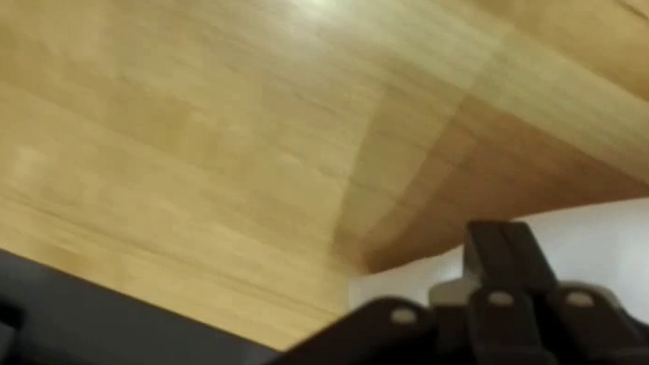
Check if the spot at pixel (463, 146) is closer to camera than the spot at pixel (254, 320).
yes
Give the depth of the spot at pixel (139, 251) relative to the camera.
about 292 mm
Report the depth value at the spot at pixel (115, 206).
about 276 mm
